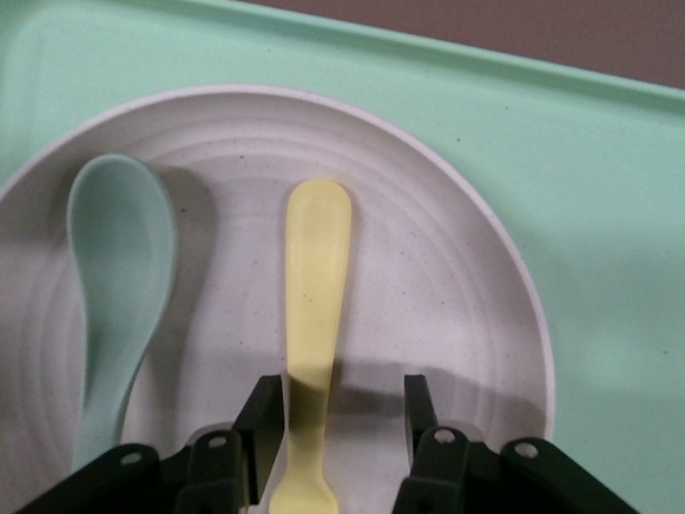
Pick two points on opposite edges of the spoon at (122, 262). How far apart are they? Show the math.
Actual size ≈ 8.0 cm
Edge pixels: (120, 154), (126, 405)
Size in pixels = √((126 − 120)² + (405 − 154)²) = 251 px
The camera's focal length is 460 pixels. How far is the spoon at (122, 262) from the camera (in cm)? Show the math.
Depth = focal length × actual size ÷ size in pixels = 460 × 8.0 ÷ 251 = 14.7 cm
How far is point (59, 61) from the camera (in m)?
0.16
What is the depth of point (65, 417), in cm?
16.3
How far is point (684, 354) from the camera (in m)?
0.17
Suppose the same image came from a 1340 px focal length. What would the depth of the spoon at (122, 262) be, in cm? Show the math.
Depth = focal length × actual size ÷ size in pixels = 1340 × 8.0 ÷ 251 = 42.7 cm
